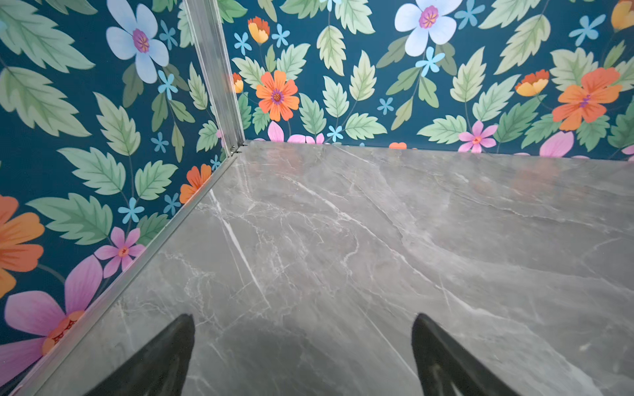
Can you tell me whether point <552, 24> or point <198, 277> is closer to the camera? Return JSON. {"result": "point <198, 277>"}
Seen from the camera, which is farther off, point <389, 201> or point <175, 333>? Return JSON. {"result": "point <389, 201>"}
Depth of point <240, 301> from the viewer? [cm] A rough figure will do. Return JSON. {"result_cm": 20}
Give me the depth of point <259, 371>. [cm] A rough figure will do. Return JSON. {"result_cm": 16}
